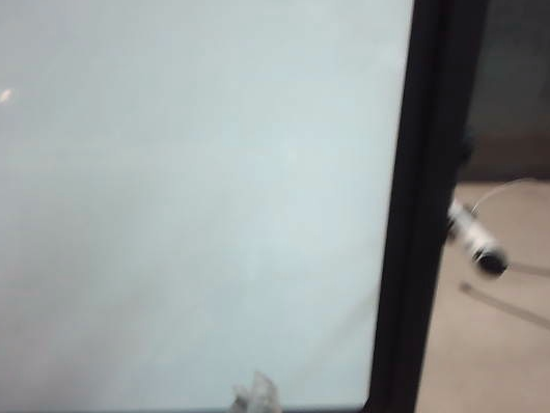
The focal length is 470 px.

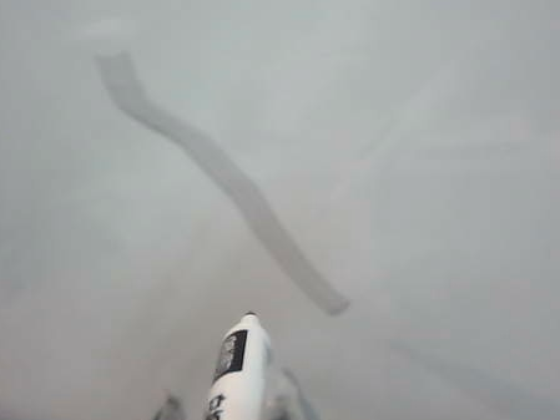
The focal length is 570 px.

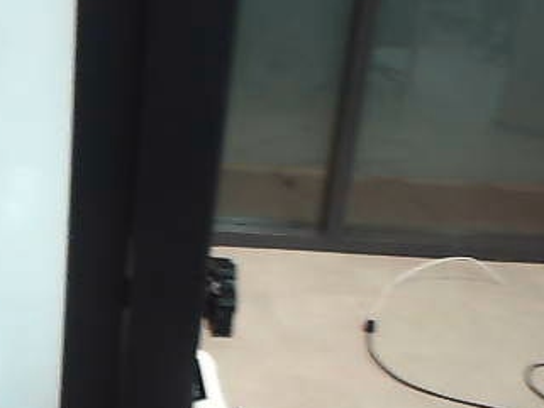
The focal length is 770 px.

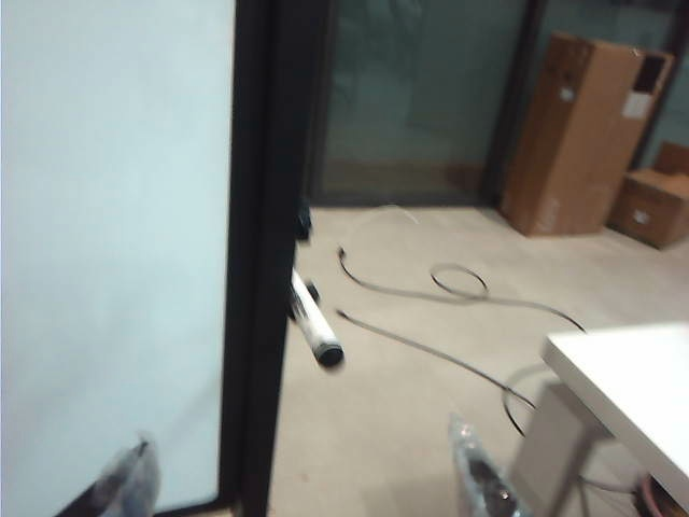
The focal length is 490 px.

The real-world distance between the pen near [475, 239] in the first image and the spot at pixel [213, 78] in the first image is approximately 7 in.
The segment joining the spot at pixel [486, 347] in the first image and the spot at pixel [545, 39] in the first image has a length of 64 in.
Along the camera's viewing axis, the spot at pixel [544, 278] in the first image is 68 in out.
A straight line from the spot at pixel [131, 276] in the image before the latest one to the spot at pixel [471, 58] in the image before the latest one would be 94 in long.
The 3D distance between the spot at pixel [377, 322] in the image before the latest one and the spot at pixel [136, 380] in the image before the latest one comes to 79 in.
